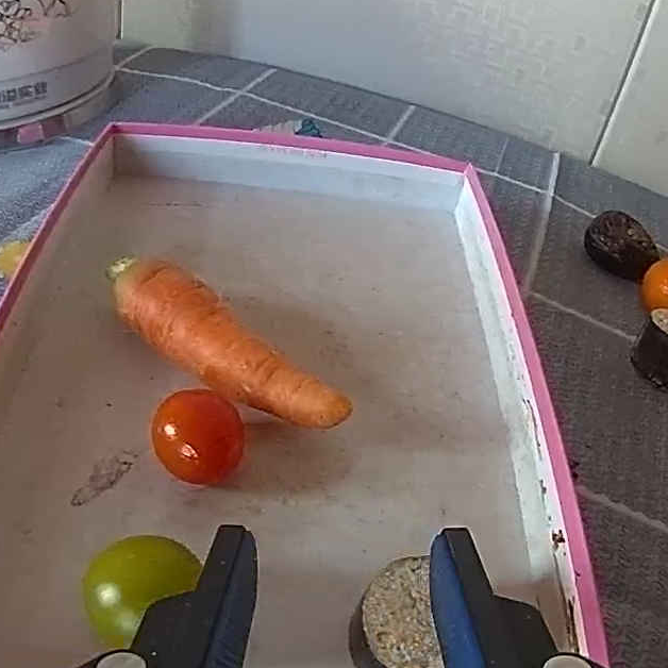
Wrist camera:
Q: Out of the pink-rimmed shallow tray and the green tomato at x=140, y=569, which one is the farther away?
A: the pink-rimmed shallow tray
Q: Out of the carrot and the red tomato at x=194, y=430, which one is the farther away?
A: the carrot
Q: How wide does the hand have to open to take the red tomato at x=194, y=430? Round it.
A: 1 inch
